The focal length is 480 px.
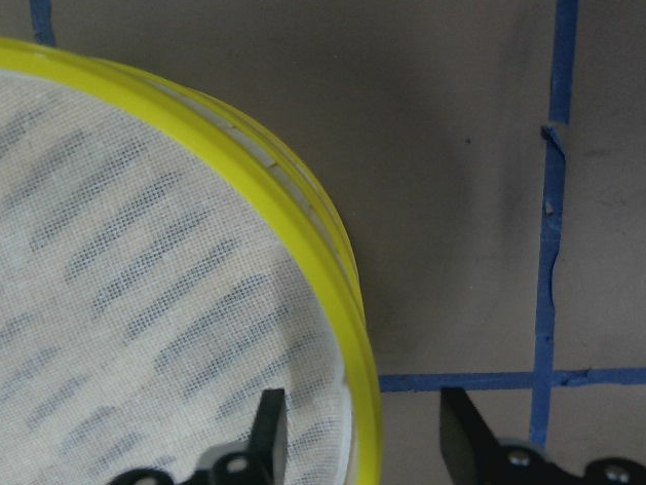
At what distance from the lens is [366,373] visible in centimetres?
13.3

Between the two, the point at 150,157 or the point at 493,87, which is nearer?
the point at 150,157

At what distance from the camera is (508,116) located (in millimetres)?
226

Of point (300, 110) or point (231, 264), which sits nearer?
point (231, 264)

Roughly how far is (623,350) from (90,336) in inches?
10.01

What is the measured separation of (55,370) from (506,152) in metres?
0.21

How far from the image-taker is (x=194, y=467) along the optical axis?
169 millimetres

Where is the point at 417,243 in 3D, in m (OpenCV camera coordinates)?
(0.047, 0.000, 0.240)

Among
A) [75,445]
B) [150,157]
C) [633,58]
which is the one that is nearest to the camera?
[150,157]

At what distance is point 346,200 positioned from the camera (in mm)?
236

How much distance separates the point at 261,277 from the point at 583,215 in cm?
17.2

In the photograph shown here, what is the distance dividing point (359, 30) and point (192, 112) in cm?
13.0

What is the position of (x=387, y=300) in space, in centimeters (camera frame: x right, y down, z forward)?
(3.3, 3.0, 24.6)

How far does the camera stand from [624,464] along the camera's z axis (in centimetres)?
10.2

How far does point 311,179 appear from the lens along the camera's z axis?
0.23 meters

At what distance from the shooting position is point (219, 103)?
0.735 ft

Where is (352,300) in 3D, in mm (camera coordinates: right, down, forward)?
(8, 16, 131)

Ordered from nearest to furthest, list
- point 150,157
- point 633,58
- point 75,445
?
point 150,157 → point 75,445 → point 633,58

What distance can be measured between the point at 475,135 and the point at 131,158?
0.515 feet

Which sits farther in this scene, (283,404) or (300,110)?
(300,110)

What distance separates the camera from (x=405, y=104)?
22.6 cm

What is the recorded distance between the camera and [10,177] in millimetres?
145

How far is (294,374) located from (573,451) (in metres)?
0.20
